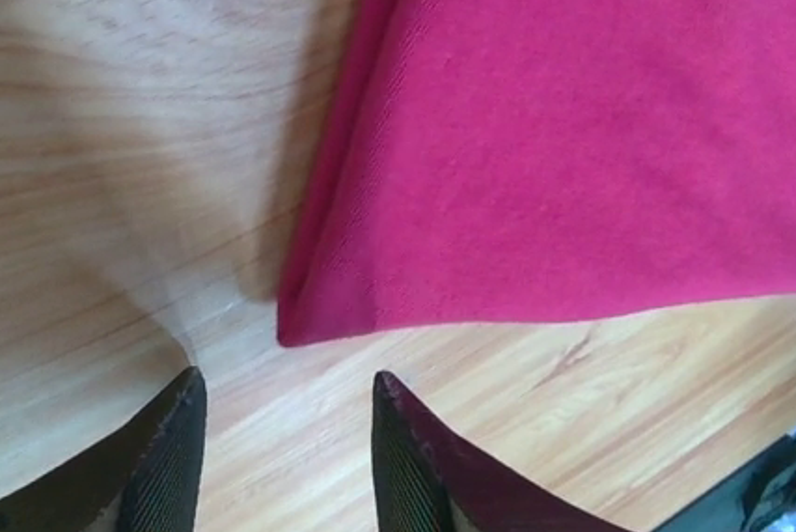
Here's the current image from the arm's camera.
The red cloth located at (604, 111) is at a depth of 15 cm.
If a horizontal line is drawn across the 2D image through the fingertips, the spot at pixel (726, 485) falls below it.
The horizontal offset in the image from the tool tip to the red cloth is 7 cm to the right.
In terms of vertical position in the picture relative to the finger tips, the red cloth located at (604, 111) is further up.
